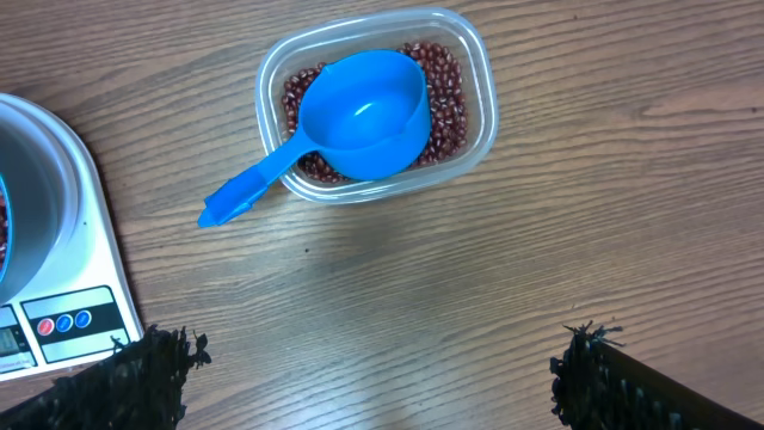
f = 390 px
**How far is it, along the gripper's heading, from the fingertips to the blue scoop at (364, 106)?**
Around 23.6 centimeters forward.

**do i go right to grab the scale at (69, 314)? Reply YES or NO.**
NO

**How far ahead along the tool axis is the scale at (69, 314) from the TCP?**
About 16.9 centimeters.

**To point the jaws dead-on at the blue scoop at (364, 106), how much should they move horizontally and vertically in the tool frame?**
You'd move 1.3 centimeters to the left and 2.1 centimeters up.

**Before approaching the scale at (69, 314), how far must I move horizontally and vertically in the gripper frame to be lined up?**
The in-plane displacement from the gripper axis to the scale at (69, 314) amounts to 24.6 centimeters to the left and 12.8 centimeters down.

